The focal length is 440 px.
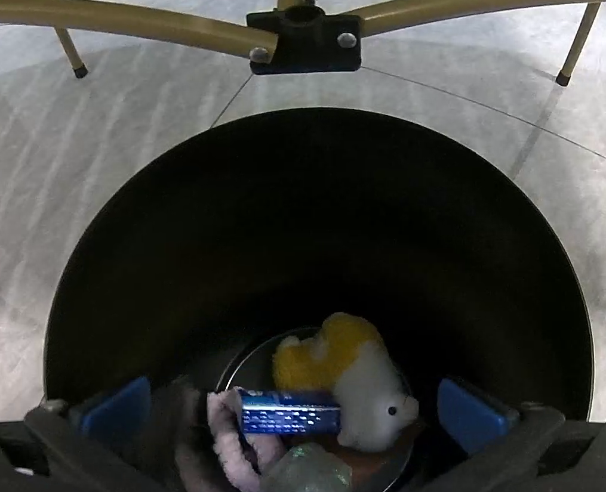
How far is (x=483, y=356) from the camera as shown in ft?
0.781

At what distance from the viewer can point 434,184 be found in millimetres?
215

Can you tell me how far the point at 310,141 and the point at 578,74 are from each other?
2.348 feet

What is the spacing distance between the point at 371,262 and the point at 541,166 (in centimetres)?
40.0

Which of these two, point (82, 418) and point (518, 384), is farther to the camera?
point (518, 384)

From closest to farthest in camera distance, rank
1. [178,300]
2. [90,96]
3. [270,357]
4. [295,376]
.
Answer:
[178,300] → [295,376] → [270,357] → [90,96]

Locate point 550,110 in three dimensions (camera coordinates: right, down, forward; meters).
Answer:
(0.389, -0.221, 0.602)

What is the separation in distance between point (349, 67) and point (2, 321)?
50.7 centimetres

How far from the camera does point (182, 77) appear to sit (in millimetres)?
647

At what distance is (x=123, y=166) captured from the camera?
0.563 m

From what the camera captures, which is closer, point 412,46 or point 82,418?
point 82,418

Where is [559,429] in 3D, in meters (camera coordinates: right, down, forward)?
(0.052, 0.036, 0.073)

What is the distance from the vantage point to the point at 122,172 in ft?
1.828

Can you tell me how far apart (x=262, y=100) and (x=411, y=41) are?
0.286 m

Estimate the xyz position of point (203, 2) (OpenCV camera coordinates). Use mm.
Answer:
(-195, -488, 774)

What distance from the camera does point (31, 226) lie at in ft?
1.715

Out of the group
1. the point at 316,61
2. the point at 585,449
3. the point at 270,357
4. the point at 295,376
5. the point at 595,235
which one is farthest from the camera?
the point at 595,235

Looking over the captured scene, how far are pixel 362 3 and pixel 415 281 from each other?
0.670m

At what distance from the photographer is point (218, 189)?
0.745 feet

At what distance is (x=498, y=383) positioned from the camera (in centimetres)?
21.8

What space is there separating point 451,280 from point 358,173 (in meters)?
0.086

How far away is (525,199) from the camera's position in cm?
17.8
